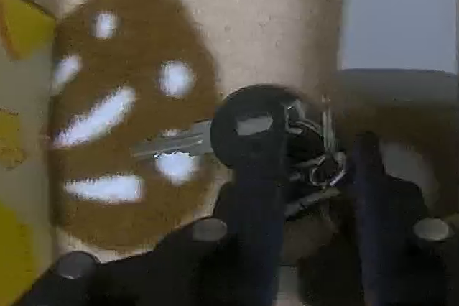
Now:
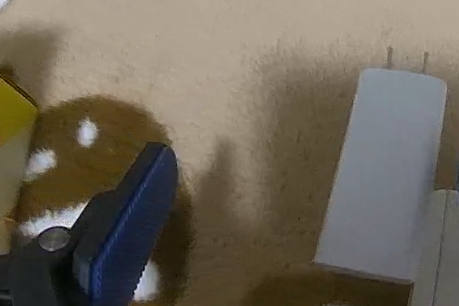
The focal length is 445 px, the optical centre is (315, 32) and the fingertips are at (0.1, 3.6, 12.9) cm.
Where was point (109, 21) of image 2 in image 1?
out of view
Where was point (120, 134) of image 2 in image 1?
[134, 16]
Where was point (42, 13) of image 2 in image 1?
out of view
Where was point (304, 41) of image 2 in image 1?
out of view
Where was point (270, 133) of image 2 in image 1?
out of view
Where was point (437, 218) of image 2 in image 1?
out of view
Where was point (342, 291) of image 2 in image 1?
[389, 130]
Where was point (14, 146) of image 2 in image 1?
[35, 60]
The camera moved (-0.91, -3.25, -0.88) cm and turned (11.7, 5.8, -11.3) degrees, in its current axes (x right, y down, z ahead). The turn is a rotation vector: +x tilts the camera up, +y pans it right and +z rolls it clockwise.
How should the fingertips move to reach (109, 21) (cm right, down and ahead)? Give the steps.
In image 1: out of view, so can't triangulate
Estimated depth: about 21.0 cm
Right of the camera: about -10.5 cm
Down from the camera: about -0.5 cm
Offset = (right, down, depth) - fingertips = (-10.5, -0.5, 21.0) - (0.1, 3.6, 12.9) = (-10.6, -4.1, 8.1) cm
Between the fingers? no
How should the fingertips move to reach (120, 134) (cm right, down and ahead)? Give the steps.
In image 1: (134, 16)
Lens distortion: too large to triangulate
Estimated depth: about 17.5 cm
Right of the camera: about -8.4 cm
Down from the camera: about 4.4 cm
Offset = (right, down, depth) - fingertips = (-8.4, 4.4, 17.5) - (0.1, 3.6, 12.9) = (-8.5, 0.8, 4.6) cm
Between the fingers? no
